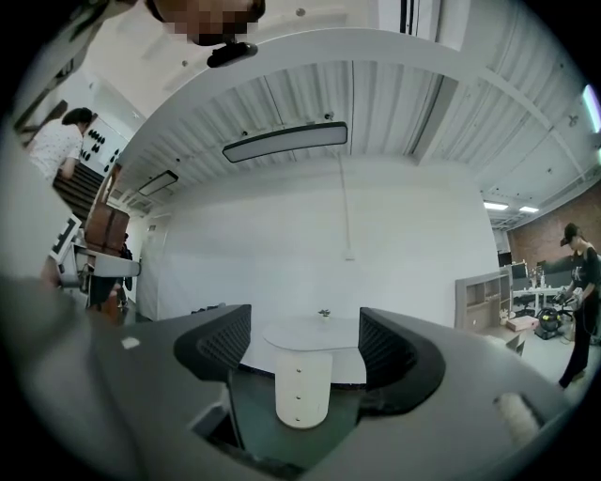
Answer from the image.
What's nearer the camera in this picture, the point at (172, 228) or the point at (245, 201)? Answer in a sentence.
The point at (245, 201) is closest.
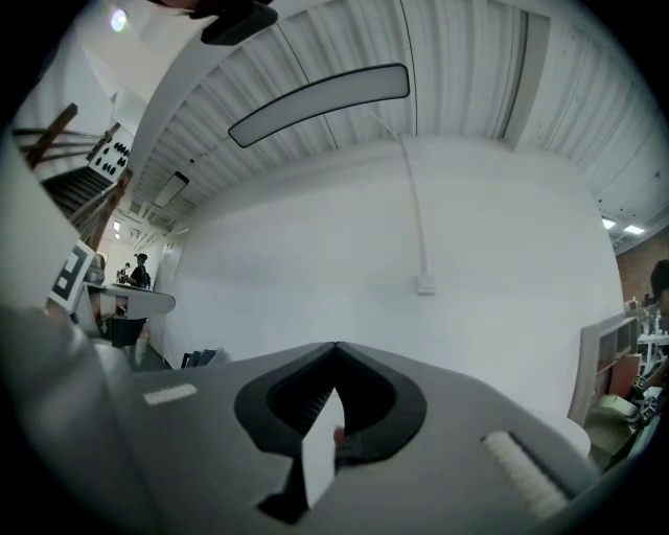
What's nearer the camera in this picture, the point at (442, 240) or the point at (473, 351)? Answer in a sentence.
The point at (473, 351) is closest.
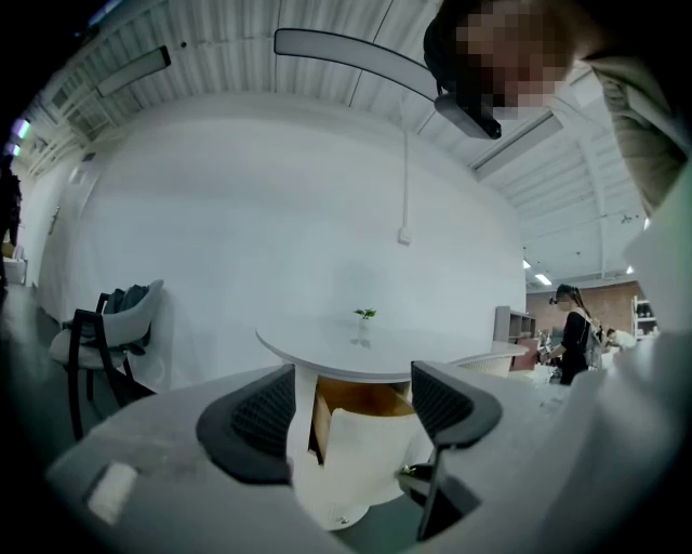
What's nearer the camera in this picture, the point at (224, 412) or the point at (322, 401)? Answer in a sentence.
The point at (224, 412) is closest.
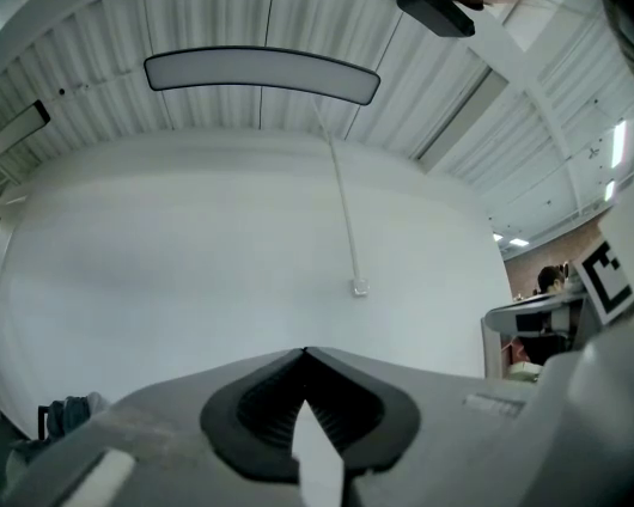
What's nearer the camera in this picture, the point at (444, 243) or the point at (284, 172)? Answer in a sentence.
The point at (284, 172) is closest.
